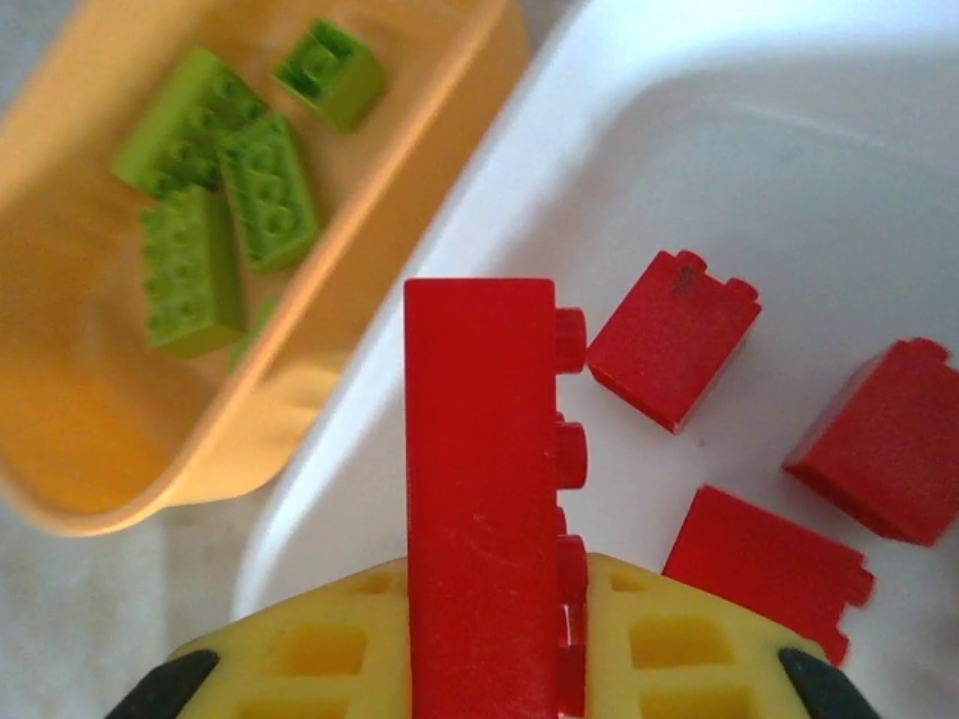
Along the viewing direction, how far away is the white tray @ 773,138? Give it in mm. 189 mm
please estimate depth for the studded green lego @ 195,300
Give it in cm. 22 cm
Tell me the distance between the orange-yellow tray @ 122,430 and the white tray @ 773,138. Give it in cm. 27 cm
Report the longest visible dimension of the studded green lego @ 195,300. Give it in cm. 7 cm
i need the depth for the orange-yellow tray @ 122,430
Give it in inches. 9 in
